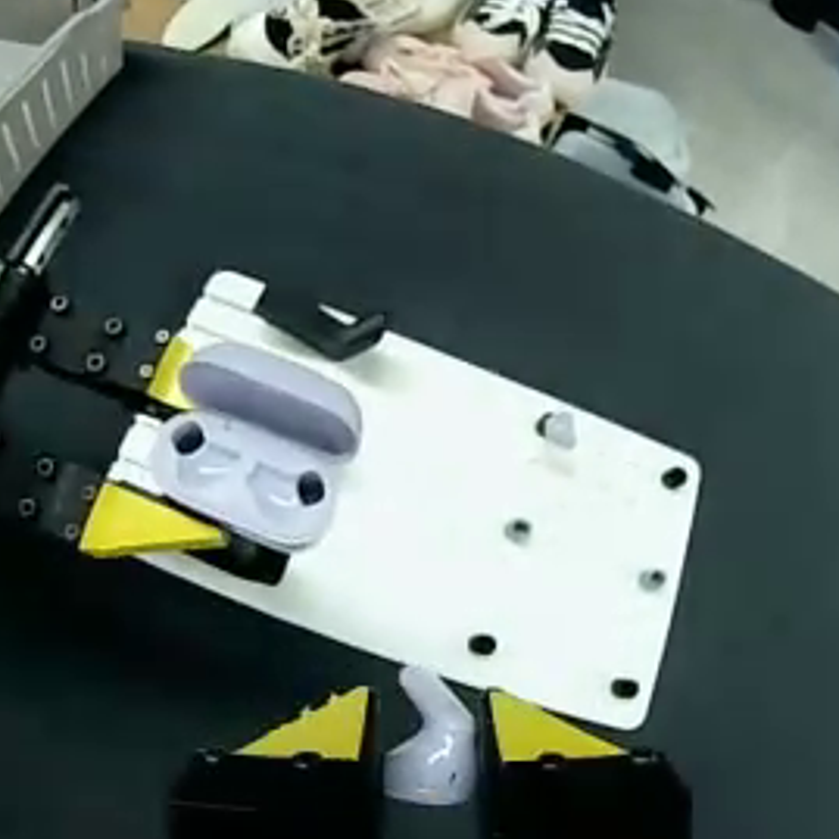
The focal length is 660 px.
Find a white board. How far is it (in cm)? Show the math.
Pixel: (422, 569)
Edge pixels: (366, 649), (474, 369)
Size in pixels = sqrt((474 - 366)**2 + (649 - 369)**2) = 300 px
True size ~ 15.7 cm
Distance = focal length * true size / size in pixels = 660 * 15.7 / 300 = 34.5 cm
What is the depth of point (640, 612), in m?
0.331
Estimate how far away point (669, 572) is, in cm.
34.2
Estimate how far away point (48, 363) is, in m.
0.171
